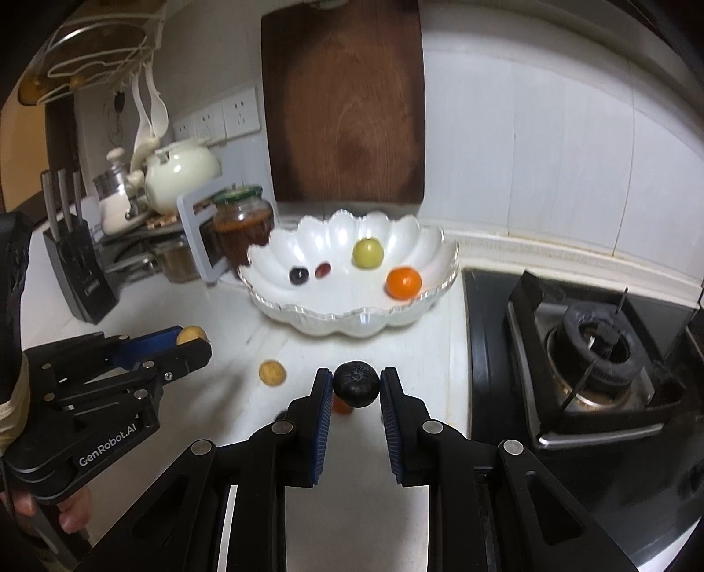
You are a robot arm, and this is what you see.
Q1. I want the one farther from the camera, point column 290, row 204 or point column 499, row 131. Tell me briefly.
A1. The farther one is point column 290, row 204.

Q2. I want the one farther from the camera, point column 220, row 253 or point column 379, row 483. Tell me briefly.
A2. The farther one is point column 220, row 253.

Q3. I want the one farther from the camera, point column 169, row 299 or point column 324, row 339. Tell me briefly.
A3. The farther one is point column 169, row 299.

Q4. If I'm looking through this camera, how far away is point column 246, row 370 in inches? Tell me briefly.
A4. 10.9 inches or so.

